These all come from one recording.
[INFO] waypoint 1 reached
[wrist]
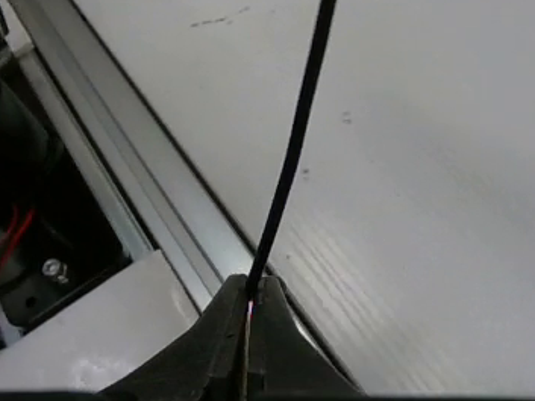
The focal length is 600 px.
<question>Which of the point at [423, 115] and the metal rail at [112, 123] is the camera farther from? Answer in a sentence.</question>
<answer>The metal rail at [112, 123] is farther.</answer>
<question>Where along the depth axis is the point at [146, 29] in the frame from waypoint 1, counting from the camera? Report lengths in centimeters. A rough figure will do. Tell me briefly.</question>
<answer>Approximately 41 cm.</answer>
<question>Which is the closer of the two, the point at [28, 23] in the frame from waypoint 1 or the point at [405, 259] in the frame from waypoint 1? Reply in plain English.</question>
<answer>The point at [405, 259] in the frame from waypoint 1, by the look of it.</answer>
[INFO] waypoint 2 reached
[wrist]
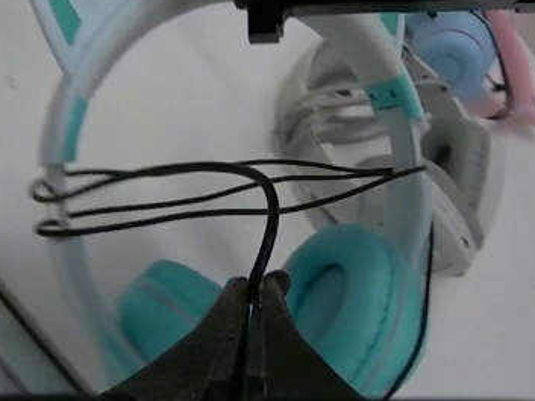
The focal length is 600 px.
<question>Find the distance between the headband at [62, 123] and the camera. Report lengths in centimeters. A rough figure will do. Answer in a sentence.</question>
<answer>That's 21 cm.</answer>
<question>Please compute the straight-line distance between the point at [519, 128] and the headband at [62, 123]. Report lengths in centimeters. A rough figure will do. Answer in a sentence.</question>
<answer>It comes to 61 cm.</answer>
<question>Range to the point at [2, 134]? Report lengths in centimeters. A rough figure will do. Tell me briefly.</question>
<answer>Roughly 38 cm from the viewpoint.</answer>
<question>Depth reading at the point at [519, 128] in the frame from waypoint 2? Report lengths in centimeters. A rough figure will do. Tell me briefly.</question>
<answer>Close to 70 cm.</answer>
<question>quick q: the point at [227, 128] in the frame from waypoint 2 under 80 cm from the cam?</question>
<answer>Yes.</answer>
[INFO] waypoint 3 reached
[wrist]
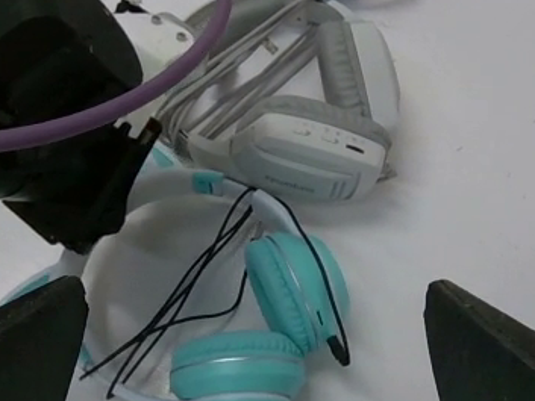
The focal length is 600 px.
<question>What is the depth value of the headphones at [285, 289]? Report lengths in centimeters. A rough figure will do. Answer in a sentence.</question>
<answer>That's 39 cm.</answer>
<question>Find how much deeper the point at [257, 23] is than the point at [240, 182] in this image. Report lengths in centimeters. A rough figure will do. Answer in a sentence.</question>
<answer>Depth difference is 10 cm.</answer>
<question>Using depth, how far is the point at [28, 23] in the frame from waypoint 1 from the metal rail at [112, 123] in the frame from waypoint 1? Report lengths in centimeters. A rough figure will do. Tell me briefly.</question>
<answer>About 14 cm.</answer>
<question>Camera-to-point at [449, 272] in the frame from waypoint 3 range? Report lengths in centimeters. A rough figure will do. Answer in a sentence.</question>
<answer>It's 46 cm away.</answer>
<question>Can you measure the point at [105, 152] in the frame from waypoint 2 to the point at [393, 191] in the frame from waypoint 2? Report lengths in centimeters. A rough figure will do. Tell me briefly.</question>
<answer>About 21 cm apart.</answer>
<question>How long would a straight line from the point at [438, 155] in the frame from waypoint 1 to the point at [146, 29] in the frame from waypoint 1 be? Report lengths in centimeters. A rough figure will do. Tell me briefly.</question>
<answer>Somewhere around 22 cm.</answer>
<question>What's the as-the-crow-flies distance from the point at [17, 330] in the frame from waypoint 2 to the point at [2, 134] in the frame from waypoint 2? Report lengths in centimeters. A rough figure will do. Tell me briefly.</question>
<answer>roughly 12 cm</answer>
